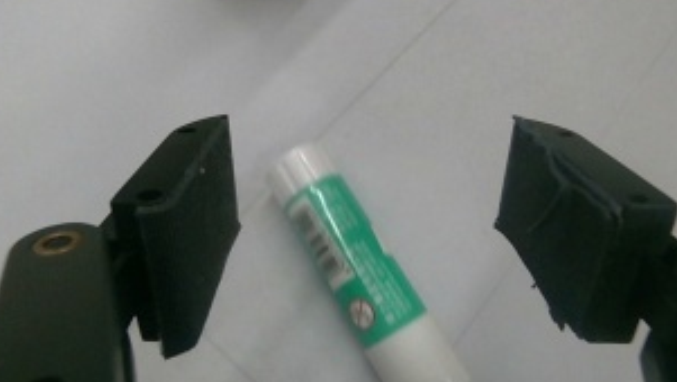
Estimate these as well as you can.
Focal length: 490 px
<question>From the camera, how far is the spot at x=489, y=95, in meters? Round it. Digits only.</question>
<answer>0.22</answer>
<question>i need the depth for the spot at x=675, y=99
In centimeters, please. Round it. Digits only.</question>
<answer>22</answer>
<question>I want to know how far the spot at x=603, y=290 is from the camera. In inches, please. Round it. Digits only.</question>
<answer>3</answer>
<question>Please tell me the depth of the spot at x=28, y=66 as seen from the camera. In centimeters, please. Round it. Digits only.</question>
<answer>20</answer>
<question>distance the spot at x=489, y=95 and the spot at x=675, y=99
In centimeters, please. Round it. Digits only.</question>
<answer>9</answer>
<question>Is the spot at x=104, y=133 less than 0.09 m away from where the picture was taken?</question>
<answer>Nope.</answer>
